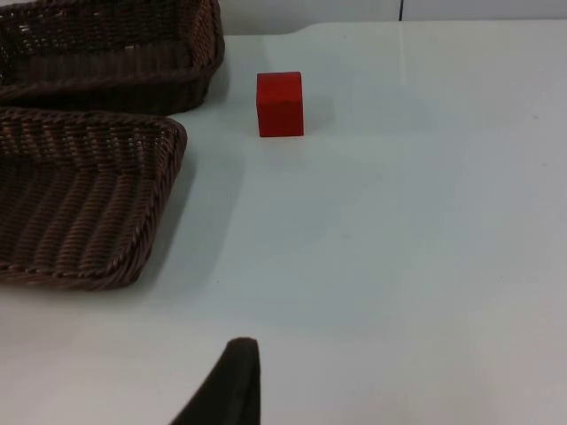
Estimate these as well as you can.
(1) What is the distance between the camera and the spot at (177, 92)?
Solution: ~0.591 m
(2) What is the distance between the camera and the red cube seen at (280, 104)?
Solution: ~0.556 m
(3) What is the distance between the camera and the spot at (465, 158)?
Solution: ~0.554 m
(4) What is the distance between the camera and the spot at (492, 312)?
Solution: ~0.439 m
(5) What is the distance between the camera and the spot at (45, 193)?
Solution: ~0.536 m
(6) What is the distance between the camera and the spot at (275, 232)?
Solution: ~0.506 m
